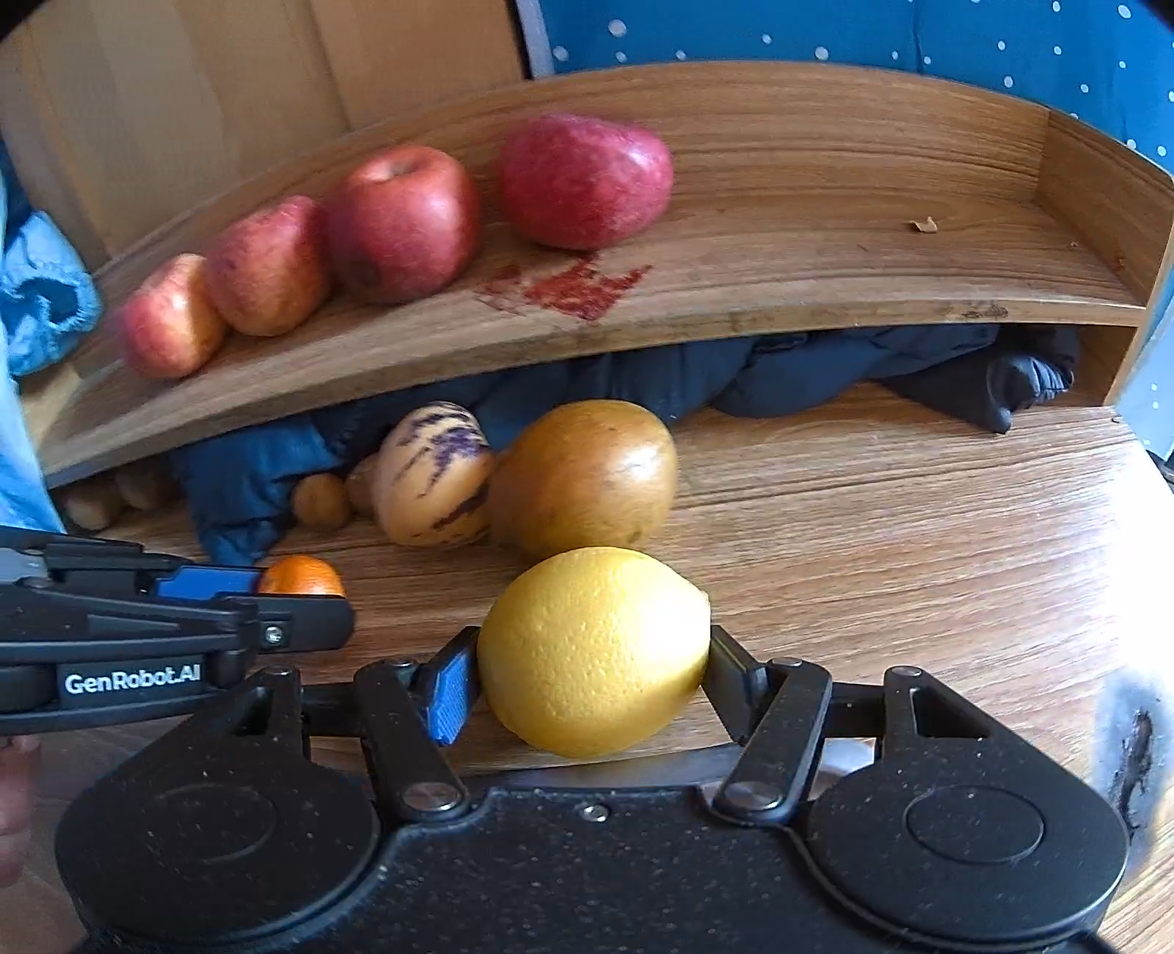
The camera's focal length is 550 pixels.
straight-line distance the brownish-gold round fruit at pixel x=588, y=475 to the half-round wooden tray at pixel x=805, y=166 (millimetres):
193
straight-line distance the red stain at pixel x=580, y=293 to the large yellow lemon-like citrus at pixel x=593, y=647 (millimetres):
132
the large yellow lemon-like citrus - width (millimetres):
48
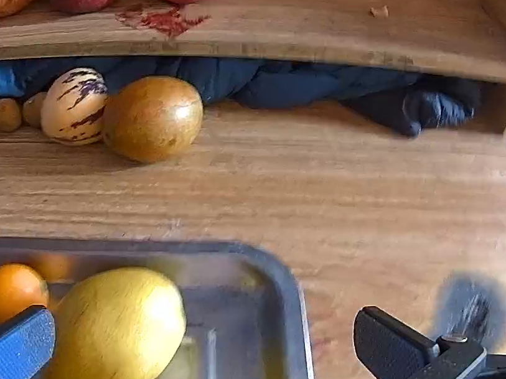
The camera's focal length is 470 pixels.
straight-line distance the brownish-gold round fruit at pixel x=152, y=119 to the red stain at pixel x=172, y=23 (millimetres):
81
the brownish-gold round fruit at pixel x=152, y=119 - width (millimetres):
63
